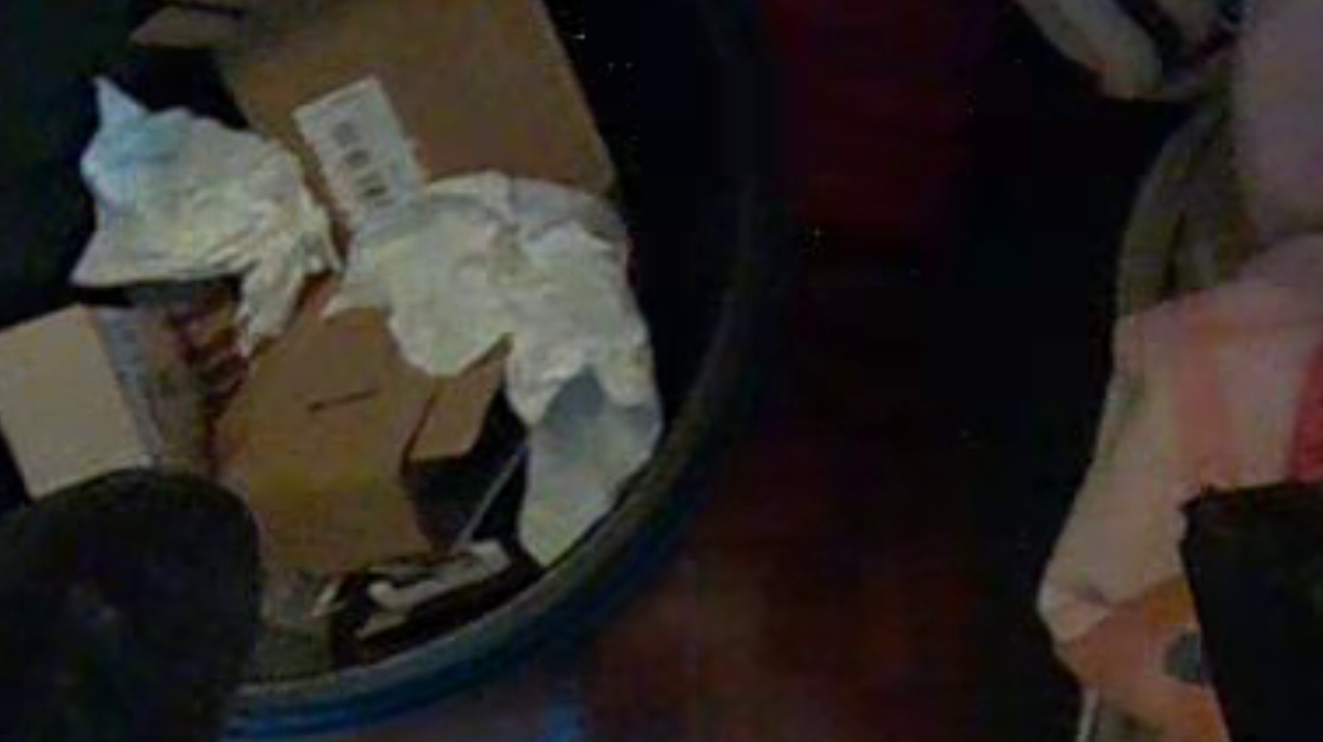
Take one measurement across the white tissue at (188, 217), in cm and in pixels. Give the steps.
Actual size ≈ 9.1 cm
Edge pixels: (81, 174), (321, 272)
Size in pixels = √((321 − 81)² + (272 − 174)²) = 259 px
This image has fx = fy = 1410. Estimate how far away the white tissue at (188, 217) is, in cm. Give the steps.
Distance from the camera = focal length × actual size / size in pixels = 1410 × 9.1 / 259 = 49.5 cm
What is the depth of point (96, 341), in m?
0.45
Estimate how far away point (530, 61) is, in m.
0.46
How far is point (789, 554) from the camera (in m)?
0.67
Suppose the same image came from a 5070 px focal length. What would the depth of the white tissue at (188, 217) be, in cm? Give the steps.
Distance from the camera = focal length × actual size / size in pixels = 5070 × 9.1 / 259 = 178.1 cm
